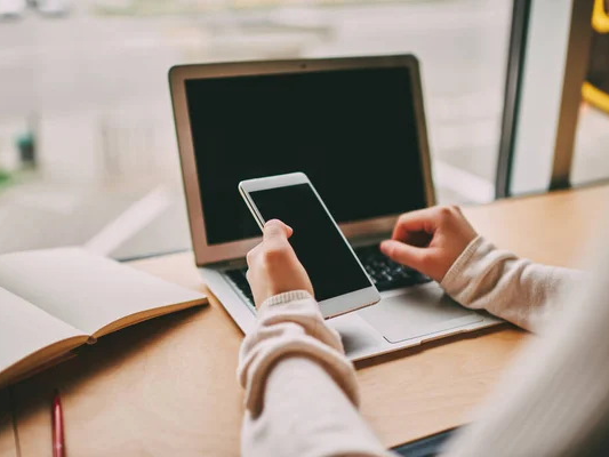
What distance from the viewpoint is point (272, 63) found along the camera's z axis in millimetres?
833

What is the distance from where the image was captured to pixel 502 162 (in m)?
1.31

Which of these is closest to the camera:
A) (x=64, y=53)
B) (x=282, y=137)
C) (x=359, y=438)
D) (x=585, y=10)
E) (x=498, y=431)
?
(x=498, y=431)

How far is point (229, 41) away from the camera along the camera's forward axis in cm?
363

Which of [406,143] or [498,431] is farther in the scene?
[406,143]

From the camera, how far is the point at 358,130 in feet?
2.91

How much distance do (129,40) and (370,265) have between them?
4521 mm

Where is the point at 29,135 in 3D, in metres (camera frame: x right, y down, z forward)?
(-2.26, -0.76, 4.25)

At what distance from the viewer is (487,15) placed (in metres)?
5.53

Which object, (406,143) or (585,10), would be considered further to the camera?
(585,10)

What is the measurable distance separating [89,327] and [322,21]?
12.4 ft

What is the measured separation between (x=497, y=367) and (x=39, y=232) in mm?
2854

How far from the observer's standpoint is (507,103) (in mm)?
1301

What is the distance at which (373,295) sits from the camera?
0.65 m

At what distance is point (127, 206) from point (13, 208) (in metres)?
0.66

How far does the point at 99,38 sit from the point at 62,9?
100 cm

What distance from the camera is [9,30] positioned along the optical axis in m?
4.29

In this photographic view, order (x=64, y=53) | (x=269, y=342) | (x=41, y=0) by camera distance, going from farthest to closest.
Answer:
(x=64, y=53) → (x=41, y=0) → (x=269, y=342)

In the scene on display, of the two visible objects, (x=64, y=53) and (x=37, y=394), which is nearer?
(x=37, y=394)

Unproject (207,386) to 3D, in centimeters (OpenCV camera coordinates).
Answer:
(-11, 17, 56)

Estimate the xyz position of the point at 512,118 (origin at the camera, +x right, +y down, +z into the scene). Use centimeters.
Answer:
(52, -27, 130)

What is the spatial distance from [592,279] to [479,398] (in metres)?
0.29

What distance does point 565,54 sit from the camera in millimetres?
1194
